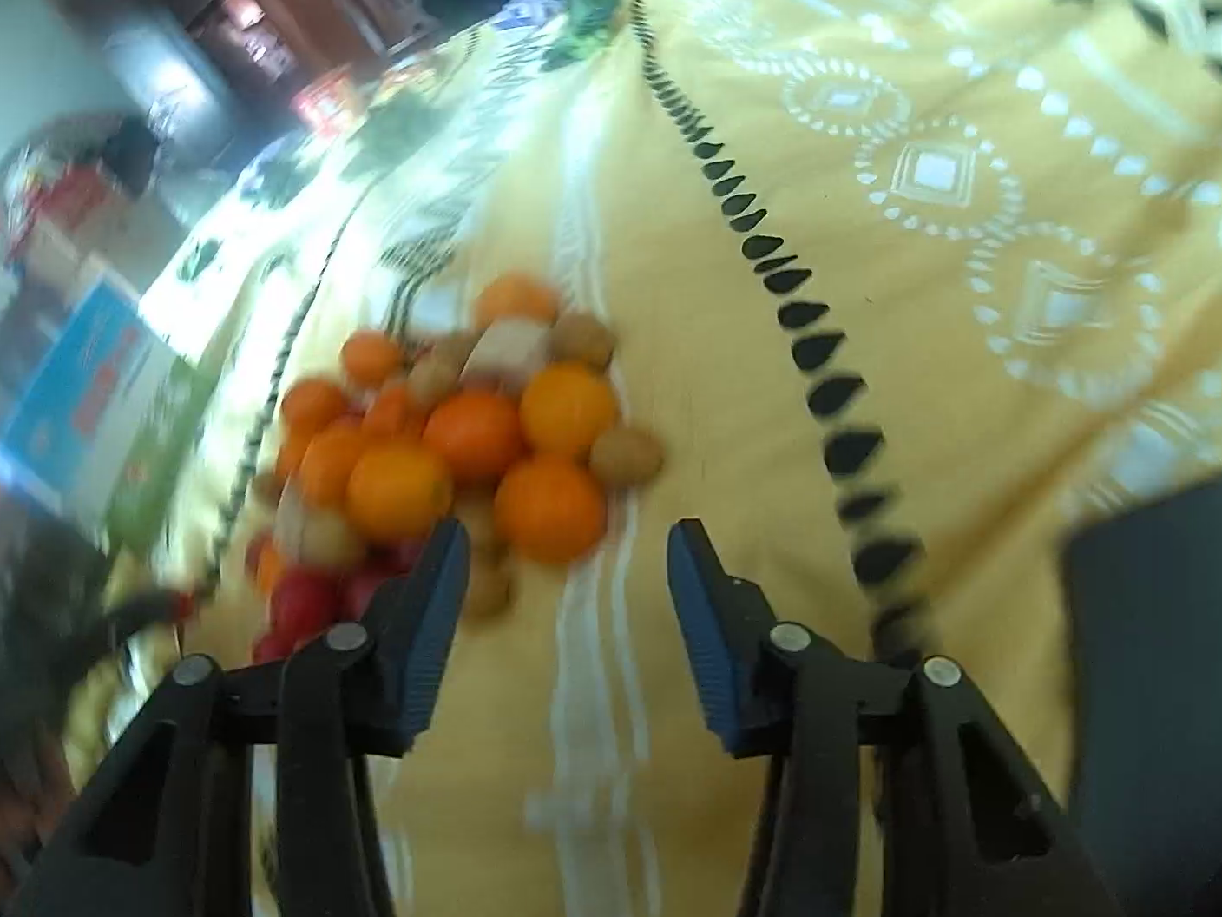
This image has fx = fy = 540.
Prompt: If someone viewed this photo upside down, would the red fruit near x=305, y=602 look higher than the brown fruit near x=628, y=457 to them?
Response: yes

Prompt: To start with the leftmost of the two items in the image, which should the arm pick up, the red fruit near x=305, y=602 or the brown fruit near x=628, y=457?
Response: the red fruit

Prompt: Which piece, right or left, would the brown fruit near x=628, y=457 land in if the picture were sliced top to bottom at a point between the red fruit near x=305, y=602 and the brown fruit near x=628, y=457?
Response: right

